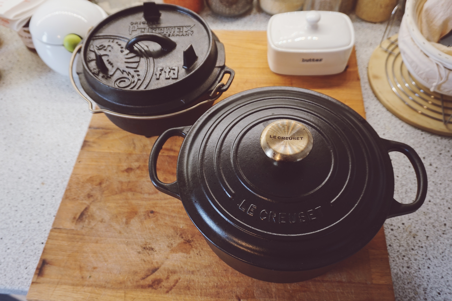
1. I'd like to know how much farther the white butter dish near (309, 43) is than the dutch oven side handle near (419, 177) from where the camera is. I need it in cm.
16.8 cm
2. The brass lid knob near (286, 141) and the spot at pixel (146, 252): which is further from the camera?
The spot at pixel (146, 252)
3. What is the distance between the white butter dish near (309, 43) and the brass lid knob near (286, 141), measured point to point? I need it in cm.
27.7 cm
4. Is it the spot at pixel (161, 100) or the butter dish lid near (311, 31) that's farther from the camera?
The butter dish lid near (311, 31)
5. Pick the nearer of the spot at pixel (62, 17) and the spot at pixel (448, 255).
The spot at pixel (448, 255)
